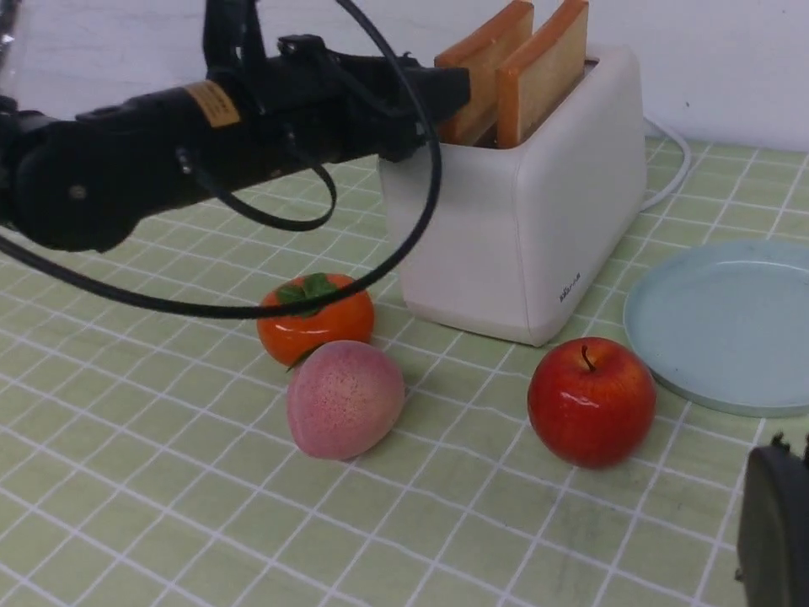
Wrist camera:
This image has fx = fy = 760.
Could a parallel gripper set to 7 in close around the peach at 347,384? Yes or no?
Yes.
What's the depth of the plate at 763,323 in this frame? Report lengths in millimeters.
Around 571 mm.
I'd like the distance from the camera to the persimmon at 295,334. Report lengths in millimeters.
Its depth is about 570 mm.
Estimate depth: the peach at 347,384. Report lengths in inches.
Around 19.4 in.
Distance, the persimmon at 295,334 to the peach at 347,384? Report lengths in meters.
0.099 m or so.
